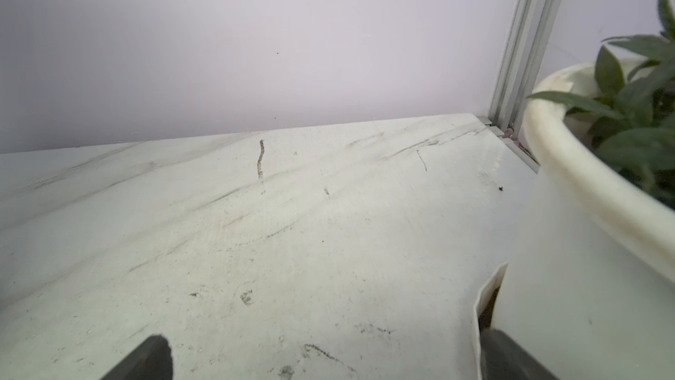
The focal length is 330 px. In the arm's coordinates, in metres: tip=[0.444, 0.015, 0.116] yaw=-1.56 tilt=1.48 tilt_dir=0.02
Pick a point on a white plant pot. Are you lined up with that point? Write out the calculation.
White plant pot: at (614, 283)
Spot straight below the gripper: below the image
Error right in the image ~ 0.085 m
Error up in the image ~ 0.007 m
Image right, in the arm's axes = (cos(yaw), sin(yaw)) = (cos(-1.56), sin(-1.56)) = (0.011, -1.000)
Image up, in the arm's axes = (-sin(yaw), cos(yaw)) = (1.000, 0.011)
Move = error right * image right + error up * image up = 0.085 * (0.011, -1.000) + 0.007 * (1.000, 0.011) = (0.008, -0.085) m
Goal = tip + move = (0.444, 0.015) + (0.008, -0.085) = (0.452, -0.070) m
Length of the move = sqrt(0.008**2 + (-0.085)**2) = 0.085 m
Lined up (within 0.02 m)? 0.085 >= 0.02, so no
